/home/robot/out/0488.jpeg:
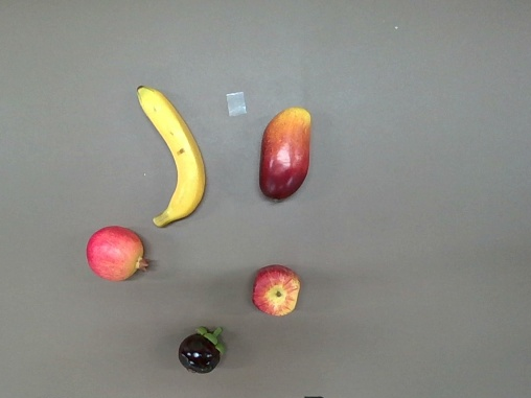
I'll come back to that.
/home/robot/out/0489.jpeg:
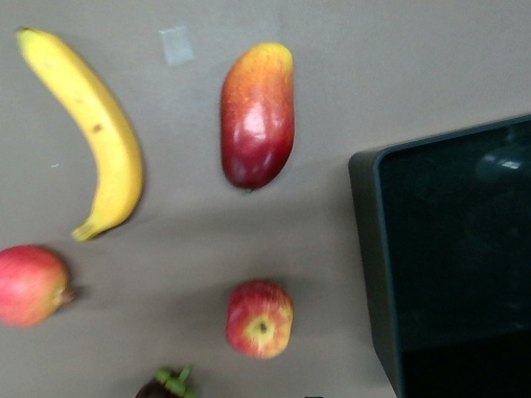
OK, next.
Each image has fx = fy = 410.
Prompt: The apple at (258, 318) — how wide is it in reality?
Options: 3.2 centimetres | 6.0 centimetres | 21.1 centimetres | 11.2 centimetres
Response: 6.0 centimetres

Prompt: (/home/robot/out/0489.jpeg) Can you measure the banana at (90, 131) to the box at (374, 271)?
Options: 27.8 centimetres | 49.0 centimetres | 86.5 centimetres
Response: 27.8 centimetres

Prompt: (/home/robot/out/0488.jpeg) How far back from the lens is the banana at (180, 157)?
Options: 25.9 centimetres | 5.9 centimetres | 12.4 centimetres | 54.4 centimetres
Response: 54.4 centimetres

